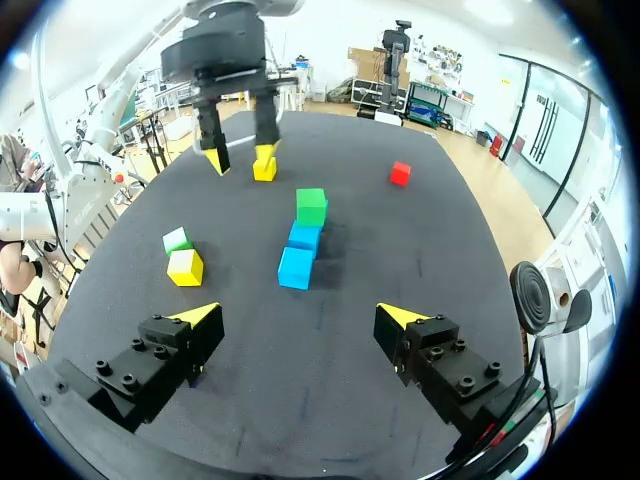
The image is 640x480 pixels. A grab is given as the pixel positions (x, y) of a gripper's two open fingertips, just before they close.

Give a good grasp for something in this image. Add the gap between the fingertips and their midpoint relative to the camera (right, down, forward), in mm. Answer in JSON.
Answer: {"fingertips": [[272, 269], [321, 277]], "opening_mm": 52, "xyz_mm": [-10, 43, 218]}

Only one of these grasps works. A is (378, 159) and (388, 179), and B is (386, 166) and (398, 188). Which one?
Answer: B

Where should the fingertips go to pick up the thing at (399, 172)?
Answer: [[386, 172], [411, 182]]

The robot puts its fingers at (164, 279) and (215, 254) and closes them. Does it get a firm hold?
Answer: Yes

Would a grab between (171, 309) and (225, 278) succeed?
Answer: No

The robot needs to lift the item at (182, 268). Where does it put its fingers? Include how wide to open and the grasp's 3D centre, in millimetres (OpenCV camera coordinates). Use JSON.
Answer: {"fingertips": [[164, 254], [208, 268]], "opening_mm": 73, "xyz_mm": [-144, 34, 221]}

